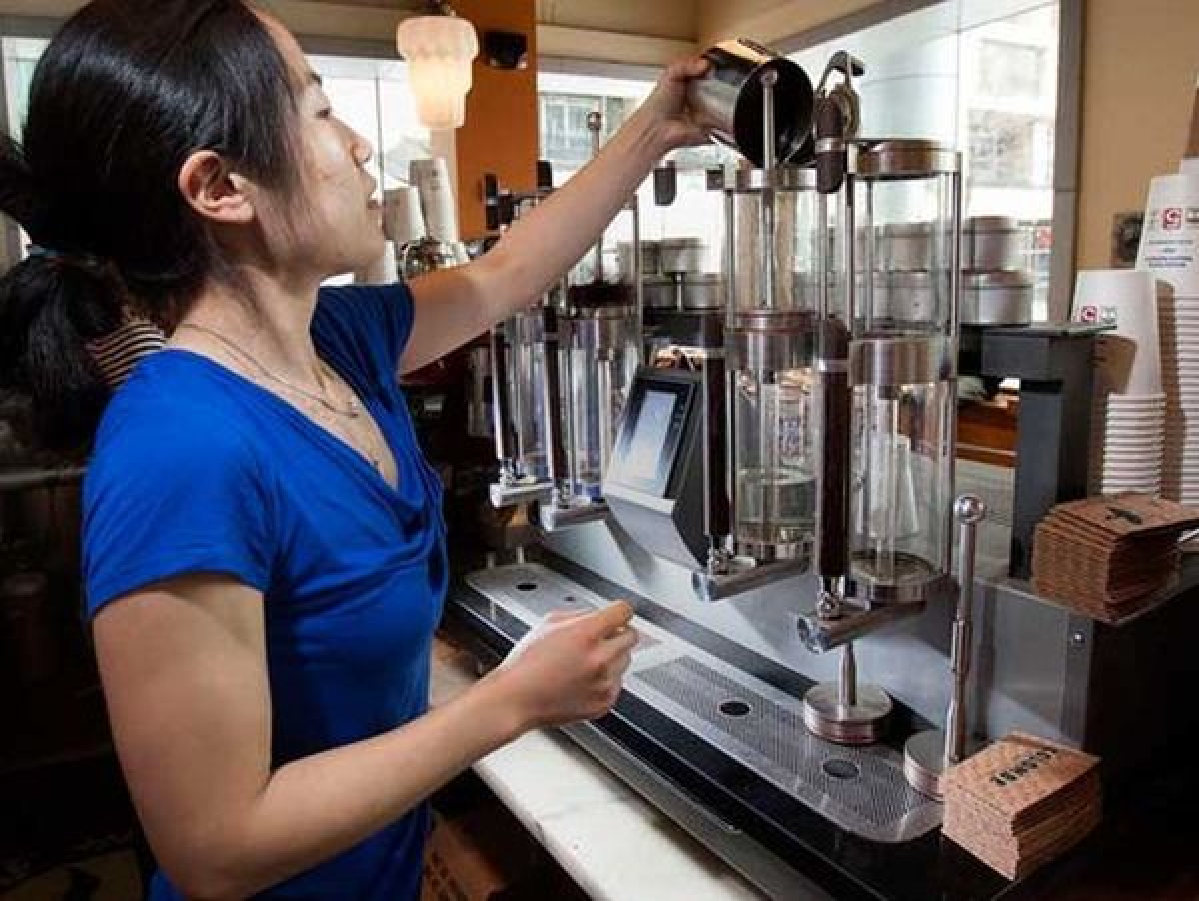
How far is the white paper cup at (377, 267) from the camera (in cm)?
202.3
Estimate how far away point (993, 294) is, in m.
1.045
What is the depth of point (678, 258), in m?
1.563
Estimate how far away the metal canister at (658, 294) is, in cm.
156.0
